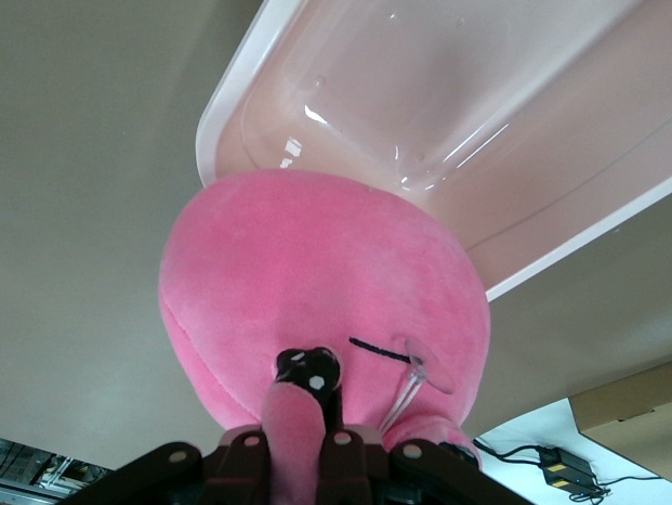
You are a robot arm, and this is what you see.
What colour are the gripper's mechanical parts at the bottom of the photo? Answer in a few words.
Mostly black.

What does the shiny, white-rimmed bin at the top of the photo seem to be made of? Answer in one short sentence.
It seems to be made of smooth, glossy plastic.

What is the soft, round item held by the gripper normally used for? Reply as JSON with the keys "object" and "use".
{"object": "plush toy", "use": "playing with or cuddling"}

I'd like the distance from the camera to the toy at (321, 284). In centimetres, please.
~18cm

